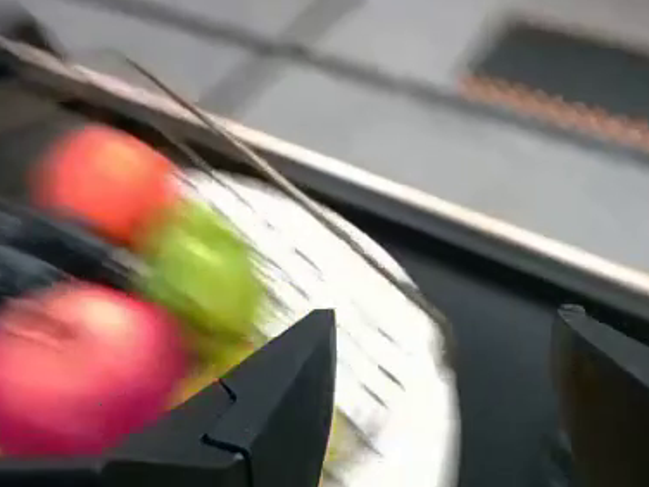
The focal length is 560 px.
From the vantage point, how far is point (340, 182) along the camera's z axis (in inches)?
17.45

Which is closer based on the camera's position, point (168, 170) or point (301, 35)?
point (168, 170)

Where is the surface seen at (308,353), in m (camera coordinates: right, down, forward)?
(-0.002, 0.016, 0.085)

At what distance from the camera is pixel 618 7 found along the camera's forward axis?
2.029 m

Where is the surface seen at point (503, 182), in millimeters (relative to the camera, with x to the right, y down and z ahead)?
(516, -177, 1572)

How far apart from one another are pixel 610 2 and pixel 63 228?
7.666 ft

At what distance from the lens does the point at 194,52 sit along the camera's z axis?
225.0 cm

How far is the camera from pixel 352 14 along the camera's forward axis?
224.8cm

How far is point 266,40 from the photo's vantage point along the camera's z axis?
2.217 m

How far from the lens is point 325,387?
9.6 centimetres

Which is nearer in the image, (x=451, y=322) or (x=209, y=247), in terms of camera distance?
(x=209, y=247)

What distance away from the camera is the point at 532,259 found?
1.205ft

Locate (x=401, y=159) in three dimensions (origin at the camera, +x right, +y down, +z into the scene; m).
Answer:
(0.236, -0.254, 1.694)

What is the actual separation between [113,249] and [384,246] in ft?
0.585

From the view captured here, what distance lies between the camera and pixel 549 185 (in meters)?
1.533

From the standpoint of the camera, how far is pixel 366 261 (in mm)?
398

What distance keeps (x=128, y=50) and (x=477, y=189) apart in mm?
1533

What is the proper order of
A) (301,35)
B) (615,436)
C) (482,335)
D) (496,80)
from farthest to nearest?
(301,35) > (496,80) > (482,335) > (615,436)

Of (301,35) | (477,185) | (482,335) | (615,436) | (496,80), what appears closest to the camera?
(615,436)

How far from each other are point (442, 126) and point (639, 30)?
2.957 ft

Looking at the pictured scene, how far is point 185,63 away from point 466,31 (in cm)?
106.3

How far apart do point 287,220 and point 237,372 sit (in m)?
0.357
